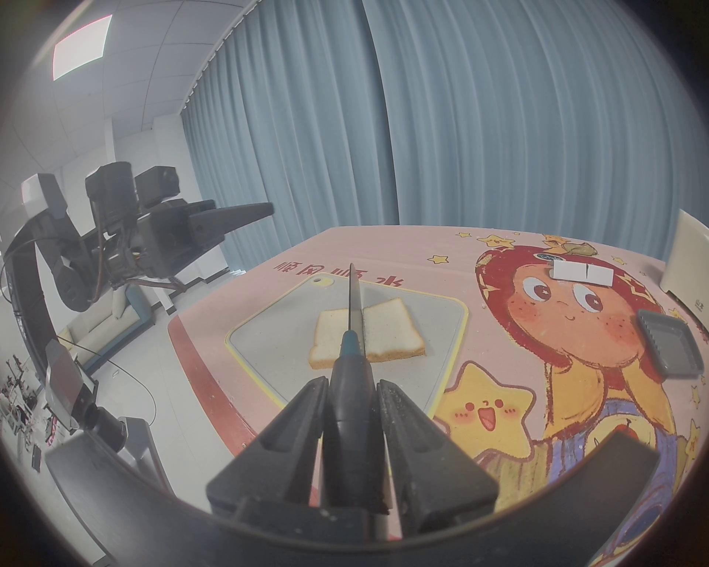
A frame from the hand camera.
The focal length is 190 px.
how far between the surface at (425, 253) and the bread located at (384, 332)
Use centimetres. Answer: Approximately 23.1 cm.
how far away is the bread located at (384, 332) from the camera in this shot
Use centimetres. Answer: Approximately 18.0 cm.
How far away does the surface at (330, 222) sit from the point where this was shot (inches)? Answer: Approximately 53.5 in.
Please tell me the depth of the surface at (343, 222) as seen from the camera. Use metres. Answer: Approximately 1.277 m.
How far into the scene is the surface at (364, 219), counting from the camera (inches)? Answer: Approximately 45.6 in.
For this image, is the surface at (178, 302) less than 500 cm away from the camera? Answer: Yep.
